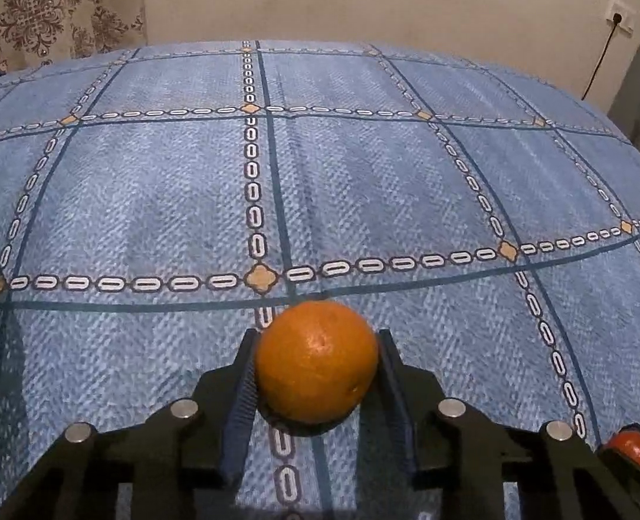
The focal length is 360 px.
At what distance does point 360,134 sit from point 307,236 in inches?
3.69

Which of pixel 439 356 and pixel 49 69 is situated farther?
pixel 49 69

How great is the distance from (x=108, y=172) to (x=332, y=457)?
0.172 meters

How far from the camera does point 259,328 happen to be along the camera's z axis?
0.439 feet

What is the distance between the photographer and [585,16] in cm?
77.5

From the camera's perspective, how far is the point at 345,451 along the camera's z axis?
111 mm

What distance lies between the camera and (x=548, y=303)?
0.515ft

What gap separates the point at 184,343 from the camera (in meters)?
0.125

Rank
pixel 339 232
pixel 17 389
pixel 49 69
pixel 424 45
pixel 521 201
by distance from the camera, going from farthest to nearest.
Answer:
pixel 424 45, pixel 49 69, pixel 521 201, pixel 339 232, pixel 17 389

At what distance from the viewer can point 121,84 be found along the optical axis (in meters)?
0.230

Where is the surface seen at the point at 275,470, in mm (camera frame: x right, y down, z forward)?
(-14, 69, 104)

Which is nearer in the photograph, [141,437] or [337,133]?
[141,437]

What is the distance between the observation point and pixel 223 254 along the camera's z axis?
0.151 meters

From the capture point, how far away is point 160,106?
0.696ft

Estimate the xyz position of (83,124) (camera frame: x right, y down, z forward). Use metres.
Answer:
(-0.155, -0.087, 0.189)

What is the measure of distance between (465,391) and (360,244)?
7.9cm

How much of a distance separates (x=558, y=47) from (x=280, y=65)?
1.177 meters

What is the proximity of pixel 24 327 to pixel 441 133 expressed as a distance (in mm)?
269

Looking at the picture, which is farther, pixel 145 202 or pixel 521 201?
pixel 521 201

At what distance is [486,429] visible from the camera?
0.218 ft

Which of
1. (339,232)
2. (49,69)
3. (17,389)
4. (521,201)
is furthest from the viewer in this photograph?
(49,69)

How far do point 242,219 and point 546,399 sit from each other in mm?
160

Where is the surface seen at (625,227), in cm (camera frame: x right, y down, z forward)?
(22.5, -2.2, 19.6)
